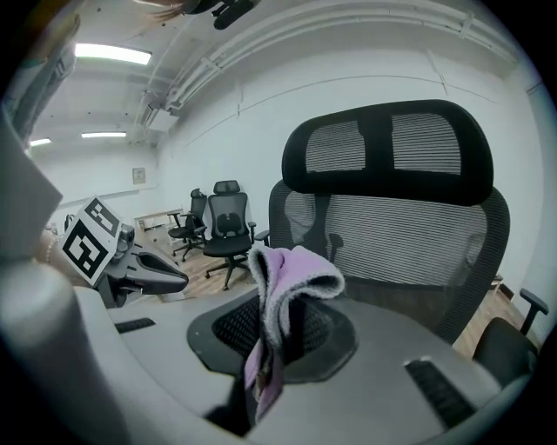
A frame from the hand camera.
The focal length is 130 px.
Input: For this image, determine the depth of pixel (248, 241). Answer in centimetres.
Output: 141.3 cm
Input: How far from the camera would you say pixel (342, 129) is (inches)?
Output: 8.3 in
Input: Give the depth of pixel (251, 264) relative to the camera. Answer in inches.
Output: 3.5 in
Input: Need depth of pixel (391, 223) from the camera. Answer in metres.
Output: 0.194 m
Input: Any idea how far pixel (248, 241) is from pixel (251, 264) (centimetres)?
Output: 137.8 cm
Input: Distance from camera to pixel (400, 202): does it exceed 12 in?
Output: no
